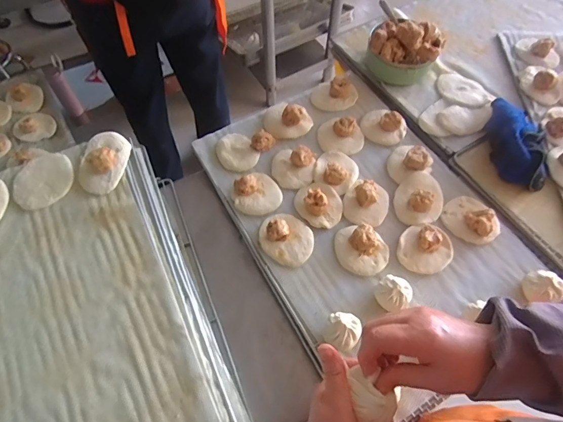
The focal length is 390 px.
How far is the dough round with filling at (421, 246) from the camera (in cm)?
64.6
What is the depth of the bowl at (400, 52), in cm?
82.1
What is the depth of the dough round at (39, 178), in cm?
63.3
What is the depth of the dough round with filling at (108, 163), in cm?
64.3
